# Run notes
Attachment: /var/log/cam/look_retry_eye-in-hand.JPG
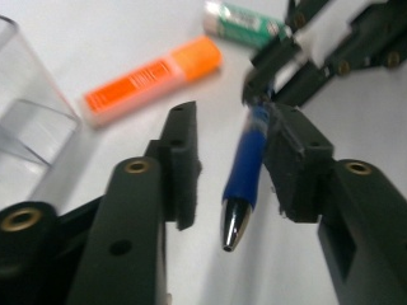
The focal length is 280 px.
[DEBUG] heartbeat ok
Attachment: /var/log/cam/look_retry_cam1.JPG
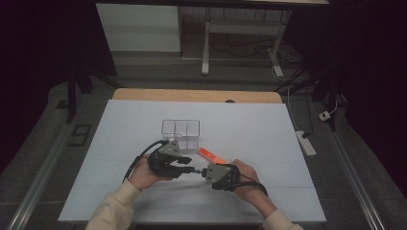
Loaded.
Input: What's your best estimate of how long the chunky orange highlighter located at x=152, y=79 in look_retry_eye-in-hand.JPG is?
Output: It comes to about 11 centimeters.
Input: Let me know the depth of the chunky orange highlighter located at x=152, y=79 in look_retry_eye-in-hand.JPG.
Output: Roughly 21 centimeters.
